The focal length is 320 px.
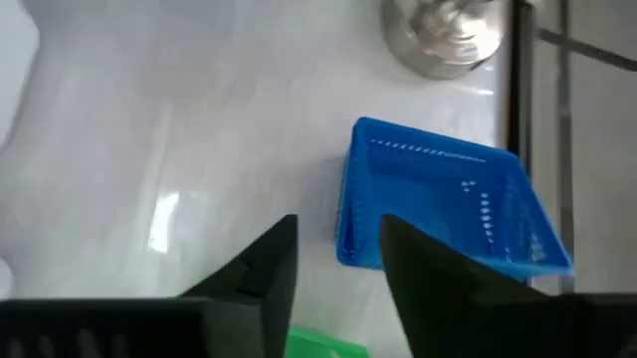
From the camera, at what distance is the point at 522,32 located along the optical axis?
38.4 cm

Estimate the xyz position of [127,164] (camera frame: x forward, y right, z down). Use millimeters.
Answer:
(268, -157, -12)

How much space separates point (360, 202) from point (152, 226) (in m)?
0.170

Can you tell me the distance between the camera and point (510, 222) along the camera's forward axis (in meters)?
0.276

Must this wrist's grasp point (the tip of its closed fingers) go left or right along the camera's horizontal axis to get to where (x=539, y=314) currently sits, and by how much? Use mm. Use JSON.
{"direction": "right", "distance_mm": 19}

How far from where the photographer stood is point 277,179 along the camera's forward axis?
0.298 m

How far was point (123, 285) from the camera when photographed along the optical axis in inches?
10.04

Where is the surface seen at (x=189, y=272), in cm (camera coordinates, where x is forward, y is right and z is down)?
(26.8, -10.6, 7.7)

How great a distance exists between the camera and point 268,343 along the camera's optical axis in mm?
64

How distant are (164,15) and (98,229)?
195mm

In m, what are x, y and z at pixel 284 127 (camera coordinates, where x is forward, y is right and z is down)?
(0.306, -0.032, -0.049)

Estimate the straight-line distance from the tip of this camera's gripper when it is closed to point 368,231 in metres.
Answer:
0.141

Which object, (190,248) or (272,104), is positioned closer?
(190,248)

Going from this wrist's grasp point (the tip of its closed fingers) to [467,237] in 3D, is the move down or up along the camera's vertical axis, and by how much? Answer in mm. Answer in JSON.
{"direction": "down", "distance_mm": 37}

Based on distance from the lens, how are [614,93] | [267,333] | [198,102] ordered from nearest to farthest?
[267,333]
[198,102]
[614,93]

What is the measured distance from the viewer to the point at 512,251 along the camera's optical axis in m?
0.272

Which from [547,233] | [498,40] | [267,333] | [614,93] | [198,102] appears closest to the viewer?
[267,333]

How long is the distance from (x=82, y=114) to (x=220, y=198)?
130 millimetres

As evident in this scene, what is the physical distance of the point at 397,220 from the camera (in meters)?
0.100

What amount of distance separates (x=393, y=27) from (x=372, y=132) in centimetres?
13.9

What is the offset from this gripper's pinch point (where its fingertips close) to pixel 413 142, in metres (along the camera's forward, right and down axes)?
(0.168, 0.071, -0.050)

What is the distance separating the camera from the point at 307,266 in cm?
29.4

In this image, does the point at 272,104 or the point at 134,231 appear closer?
the point at 134,231

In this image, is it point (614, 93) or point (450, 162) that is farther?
point (614, 93)

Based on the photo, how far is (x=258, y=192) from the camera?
0.958ft

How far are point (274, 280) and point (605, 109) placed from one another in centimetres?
221.6

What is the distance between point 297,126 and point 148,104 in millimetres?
130
